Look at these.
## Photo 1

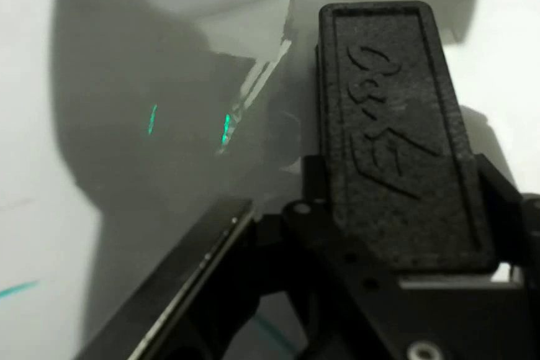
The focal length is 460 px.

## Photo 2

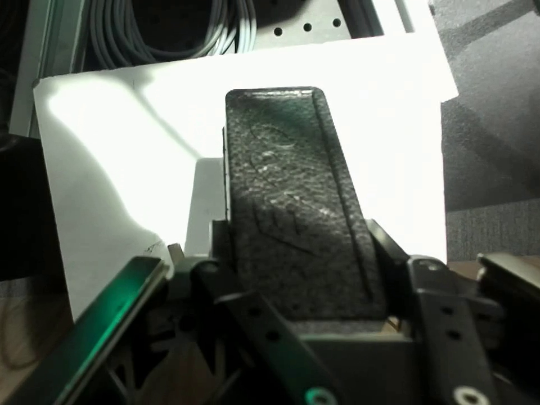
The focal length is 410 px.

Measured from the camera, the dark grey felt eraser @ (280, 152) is 16.6 cm away.
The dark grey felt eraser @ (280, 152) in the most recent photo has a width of 4.9 cm.
